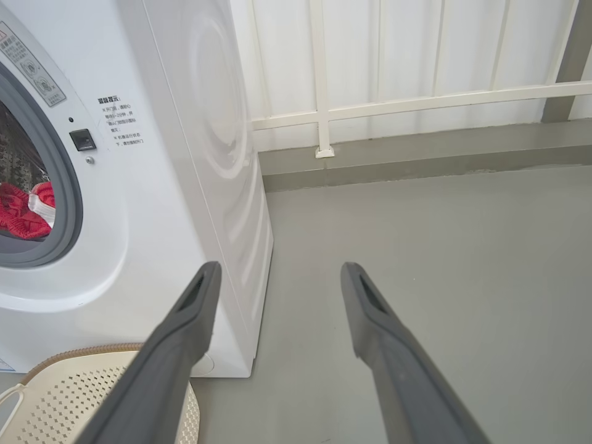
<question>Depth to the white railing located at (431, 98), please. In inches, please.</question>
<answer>42.9 inches</answer>
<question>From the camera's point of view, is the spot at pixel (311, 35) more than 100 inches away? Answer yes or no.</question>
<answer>no</answer>
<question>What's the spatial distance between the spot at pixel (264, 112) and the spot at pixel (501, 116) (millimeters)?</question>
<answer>920 millimeters</answer>
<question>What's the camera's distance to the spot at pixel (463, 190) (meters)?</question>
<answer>0.972 meters</answer>
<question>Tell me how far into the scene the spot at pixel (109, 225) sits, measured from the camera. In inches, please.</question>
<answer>14.7 inches</answer>
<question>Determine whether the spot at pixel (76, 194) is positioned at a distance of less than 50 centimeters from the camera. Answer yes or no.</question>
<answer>yes</answer>
